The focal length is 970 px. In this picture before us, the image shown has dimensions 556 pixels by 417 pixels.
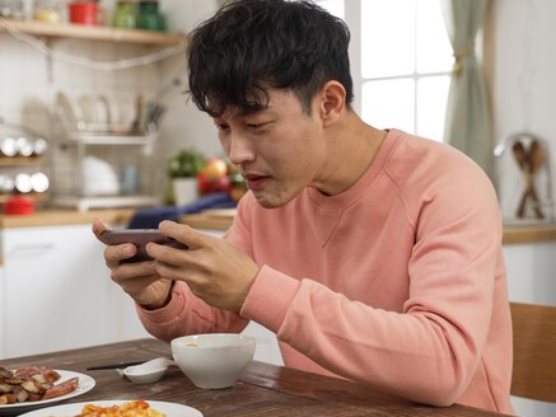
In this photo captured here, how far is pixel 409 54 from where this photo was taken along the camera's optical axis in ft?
12.2

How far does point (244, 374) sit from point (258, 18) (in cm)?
55

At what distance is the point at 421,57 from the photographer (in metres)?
3.66

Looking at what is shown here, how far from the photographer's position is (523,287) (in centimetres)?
289

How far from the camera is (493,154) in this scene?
3.34m

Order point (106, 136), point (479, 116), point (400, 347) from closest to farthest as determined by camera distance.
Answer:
point (400, 347) < point (479, 116) < point (106, 136)

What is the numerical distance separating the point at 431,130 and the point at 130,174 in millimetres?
1596

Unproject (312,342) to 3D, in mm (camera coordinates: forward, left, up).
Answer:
(1282, -45, -178)

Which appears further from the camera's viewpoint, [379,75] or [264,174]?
[379,75]

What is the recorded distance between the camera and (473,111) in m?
3.36

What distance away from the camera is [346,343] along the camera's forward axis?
4.23 ft

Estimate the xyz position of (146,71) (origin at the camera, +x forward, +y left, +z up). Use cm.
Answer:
(482, 65, 68)

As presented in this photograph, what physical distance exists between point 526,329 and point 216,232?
1.94 meters

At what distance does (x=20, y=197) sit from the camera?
391 centimetres

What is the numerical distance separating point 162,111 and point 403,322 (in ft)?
11.5

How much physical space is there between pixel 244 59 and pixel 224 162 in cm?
279

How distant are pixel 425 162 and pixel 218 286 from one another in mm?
443

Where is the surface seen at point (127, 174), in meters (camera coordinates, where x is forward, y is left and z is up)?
(4.59, 0.71, 0.16)

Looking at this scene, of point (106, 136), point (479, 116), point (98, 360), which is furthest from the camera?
point (106, 136)

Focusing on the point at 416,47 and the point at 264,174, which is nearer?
the point at 264,174

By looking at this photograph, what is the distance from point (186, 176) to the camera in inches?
164

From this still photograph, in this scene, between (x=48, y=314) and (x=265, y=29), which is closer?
(x=265, y=29)

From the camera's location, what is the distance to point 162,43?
4732 millimetres
